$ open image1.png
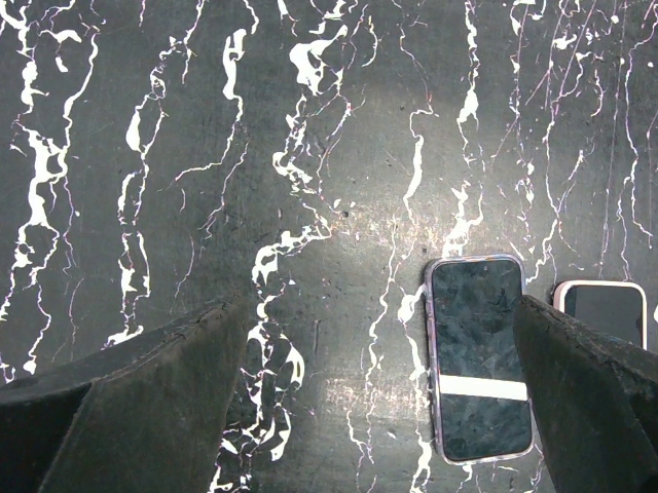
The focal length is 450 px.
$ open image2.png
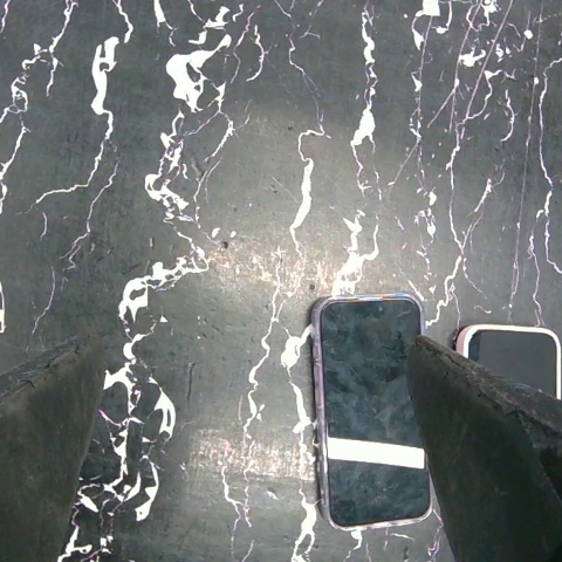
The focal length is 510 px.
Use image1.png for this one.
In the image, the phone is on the right.
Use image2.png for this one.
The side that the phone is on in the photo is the right.
